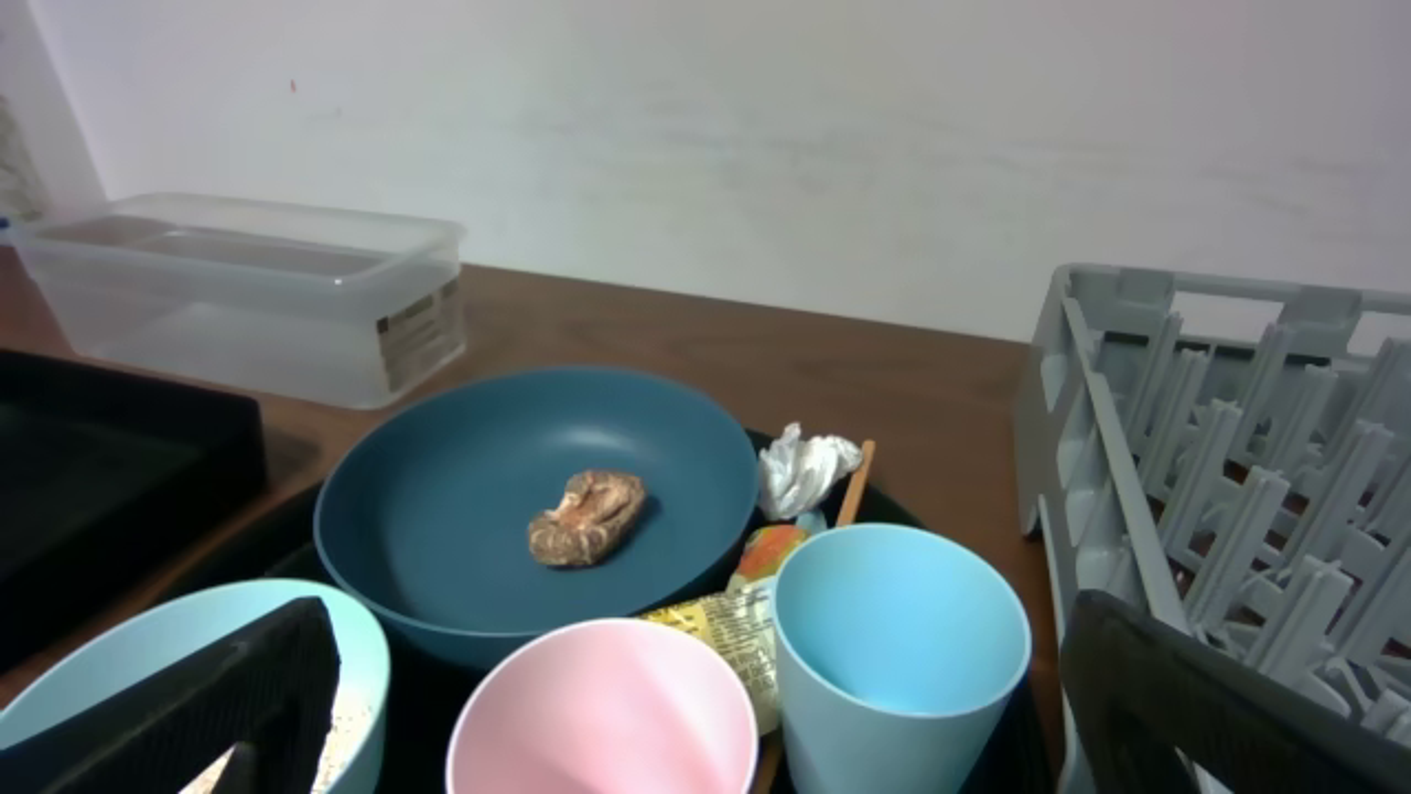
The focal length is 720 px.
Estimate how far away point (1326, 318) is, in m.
0.41
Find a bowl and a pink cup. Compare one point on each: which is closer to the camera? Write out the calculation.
Bowl: at (437, 488), depth: about 38.2 cm
Pink cup: at (609, 709), depth: about 21.3 cm
Depths: 21.3 < 38.2
Closer: pink cup
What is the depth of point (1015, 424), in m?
0.47
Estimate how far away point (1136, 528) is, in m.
0.23
